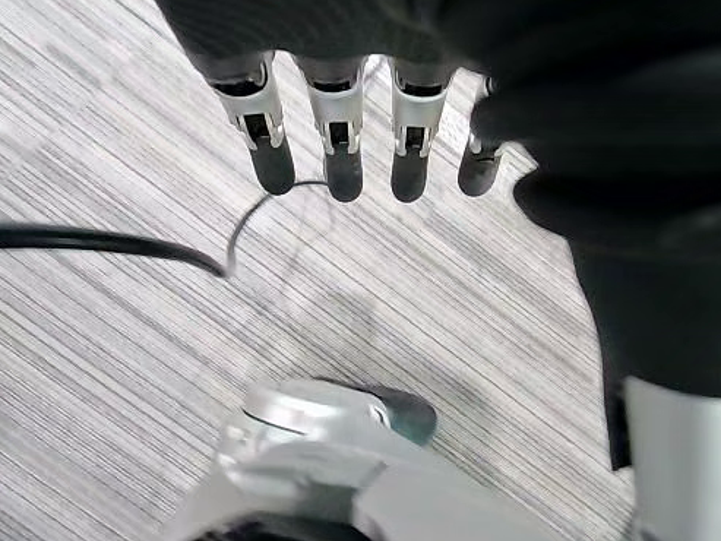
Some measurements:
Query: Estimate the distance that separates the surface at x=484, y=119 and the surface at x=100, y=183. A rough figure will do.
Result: 62cm
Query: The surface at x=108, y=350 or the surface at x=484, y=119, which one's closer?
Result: The surface at x=484, y=119
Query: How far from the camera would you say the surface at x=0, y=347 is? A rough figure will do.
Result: 53cm
